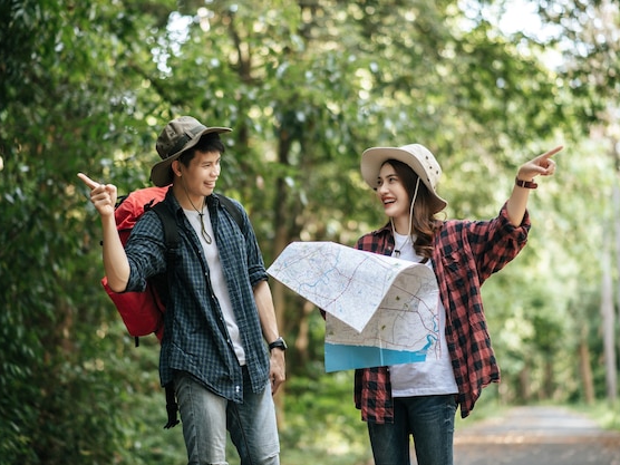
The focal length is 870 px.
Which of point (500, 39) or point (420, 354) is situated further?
point (500, 39)

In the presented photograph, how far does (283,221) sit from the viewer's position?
13.6 meters

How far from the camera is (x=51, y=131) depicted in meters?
7.30

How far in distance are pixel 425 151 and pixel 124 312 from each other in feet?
5.07

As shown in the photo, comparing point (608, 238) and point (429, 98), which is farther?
point (608, 238)

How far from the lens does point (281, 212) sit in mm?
13535

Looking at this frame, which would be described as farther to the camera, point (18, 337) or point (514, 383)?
point (514, 383)

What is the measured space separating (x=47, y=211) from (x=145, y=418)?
418 centimetres

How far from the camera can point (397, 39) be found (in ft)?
41.8

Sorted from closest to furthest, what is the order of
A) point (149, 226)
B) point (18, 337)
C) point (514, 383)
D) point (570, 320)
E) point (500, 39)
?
point (149, 226), point (18, 337), point (500, 39), point (570, 320), point (514, 383)

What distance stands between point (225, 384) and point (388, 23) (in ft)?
32.8

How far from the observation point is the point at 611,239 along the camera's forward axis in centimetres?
2965

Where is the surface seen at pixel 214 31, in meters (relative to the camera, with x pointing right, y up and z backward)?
(-1.09, 2.29, -9.86)

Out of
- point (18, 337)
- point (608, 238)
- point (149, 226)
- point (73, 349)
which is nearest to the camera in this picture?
point (149, 226)

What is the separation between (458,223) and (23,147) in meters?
4.54

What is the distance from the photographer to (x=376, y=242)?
411 cm

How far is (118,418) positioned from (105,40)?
3.24 metres

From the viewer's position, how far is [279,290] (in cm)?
1445

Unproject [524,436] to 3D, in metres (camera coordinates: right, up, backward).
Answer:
(4.49, -4.27, -18.16)

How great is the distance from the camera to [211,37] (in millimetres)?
9060

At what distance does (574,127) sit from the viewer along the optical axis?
14.0 m

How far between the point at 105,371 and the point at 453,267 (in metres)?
5.12

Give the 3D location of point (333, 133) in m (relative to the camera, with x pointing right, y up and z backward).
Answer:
(0.25, 1.04, -9.10)
